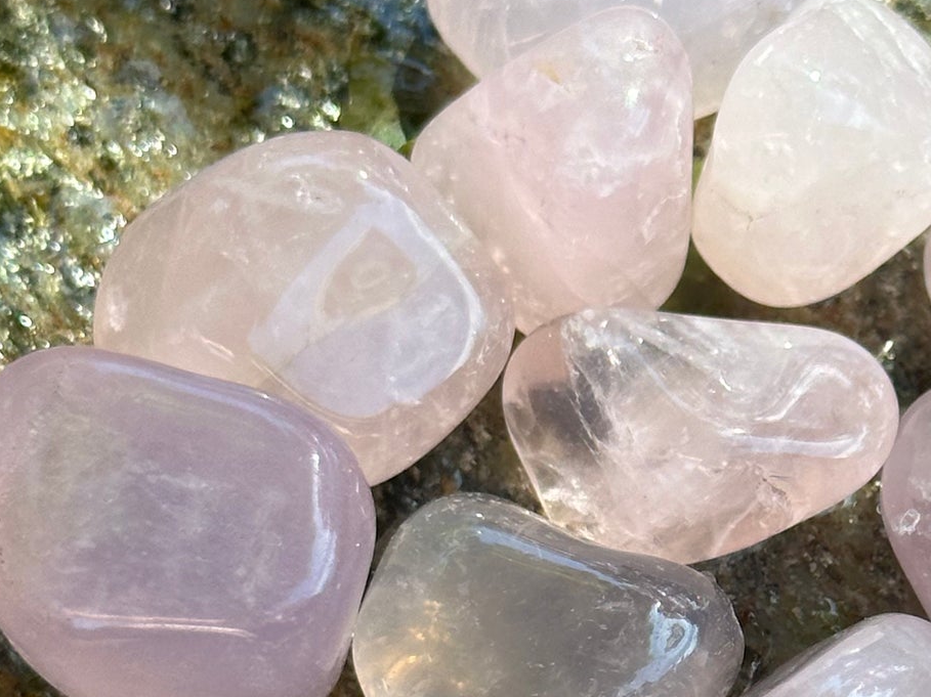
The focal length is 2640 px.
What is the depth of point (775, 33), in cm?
17.2
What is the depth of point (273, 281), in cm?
16.4
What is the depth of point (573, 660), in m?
0.17
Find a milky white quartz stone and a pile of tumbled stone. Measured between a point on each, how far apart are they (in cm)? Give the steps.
Milky white quartz stone: at (315, 290), depth ≈ 16.4 cm
Pile of tumbled stone: at (637, 646), depth ≈ 16.5 cm
Difference across the image ≈ 3.0 cm
Depth difference = 16.5 − 16.4 = 0.1 cm
Total distance = √(difference across the image² + depth difference²) = √(3.0² + 0.1²) = 3.0 cm
